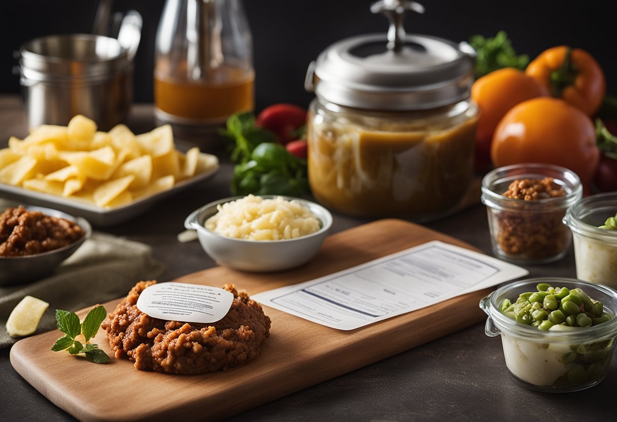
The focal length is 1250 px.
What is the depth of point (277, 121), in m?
1.283
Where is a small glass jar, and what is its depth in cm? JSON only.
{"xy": [390, 159], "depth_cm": 104.6}
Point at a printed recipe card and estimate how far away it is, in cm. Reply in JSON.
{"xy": [391, 285], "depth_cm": 93.6}
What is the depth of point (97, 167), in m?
1.046
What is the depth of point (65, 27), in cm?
148.3
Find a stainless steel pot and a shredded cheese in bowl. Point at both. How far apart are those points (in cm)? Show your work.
Stainless steel pot: pixel (78, 77), depth ≈ 122.8 cm
Shredded cheese in bowl: pixel (263, 219), depth ≈ 95.5 cm
Offset across the image ≈ 23.6 cm
Depth offset = 122.8 - 95.5 = 27.3 cm
Total distance = sqrt(offset across the image^2 + depth offset^2) = sqrt(23.6^2 + 27.3^2) = 36.1 cm
